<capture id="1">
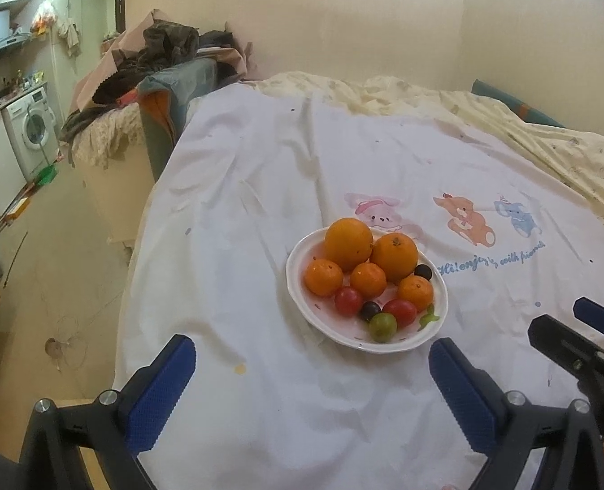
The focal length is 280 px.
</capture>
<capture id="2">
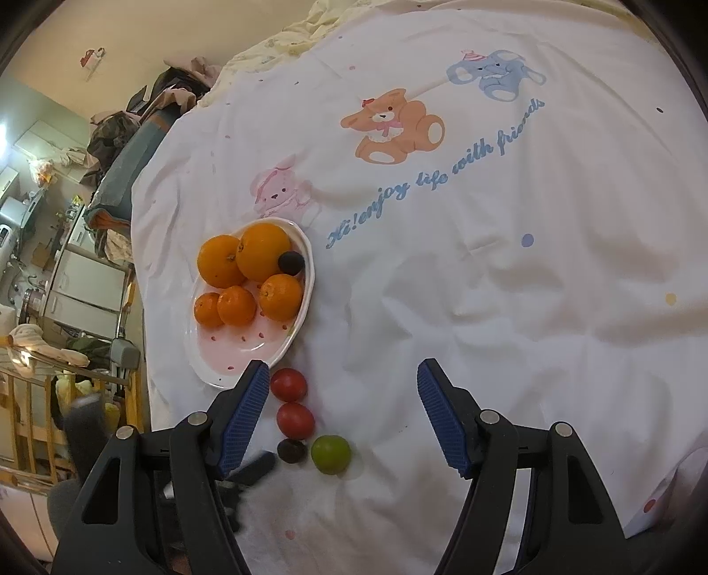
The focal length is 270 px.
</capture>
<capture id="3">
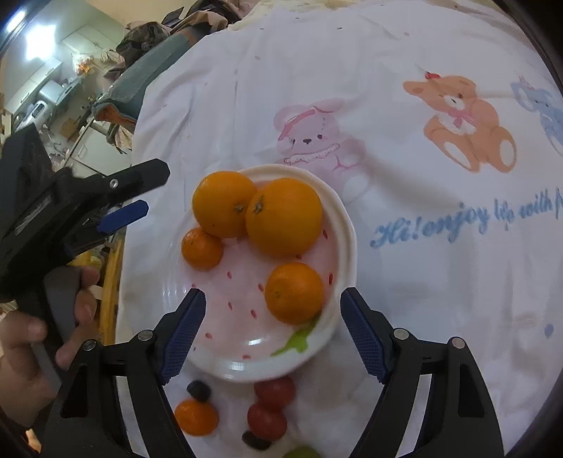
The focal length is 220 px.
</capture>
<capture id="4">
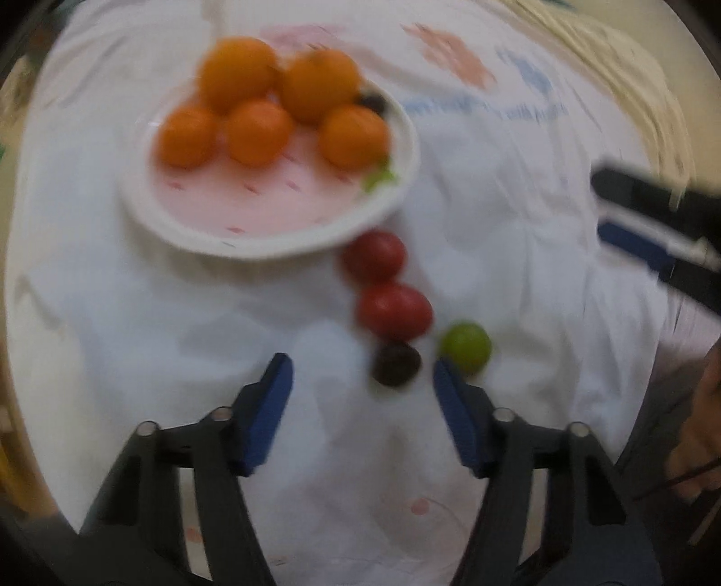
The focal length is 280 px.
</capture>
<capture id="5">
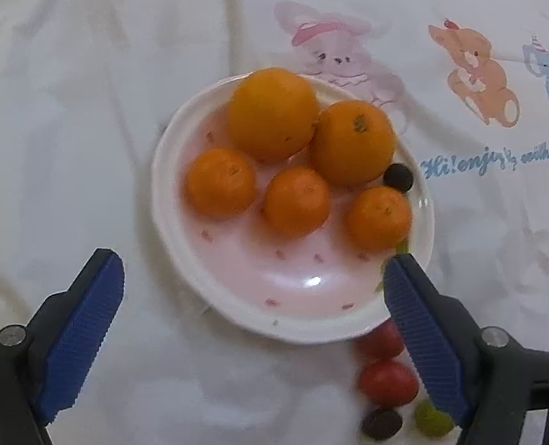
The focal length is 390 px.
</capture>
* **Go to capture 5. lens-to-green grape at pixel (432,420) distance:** 22 cm
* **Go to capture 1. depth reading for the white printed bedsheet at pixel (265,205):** 40 cm
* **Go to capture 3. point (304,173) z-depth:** 18 cm
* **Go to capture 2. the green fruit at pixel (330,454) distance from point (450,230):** 19 cm
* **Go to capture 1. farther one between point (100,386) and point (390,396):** point (100,386)
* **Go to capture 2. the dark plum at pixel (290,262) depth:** 25 cm
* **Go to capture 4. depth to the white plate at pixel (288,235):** 13 cm
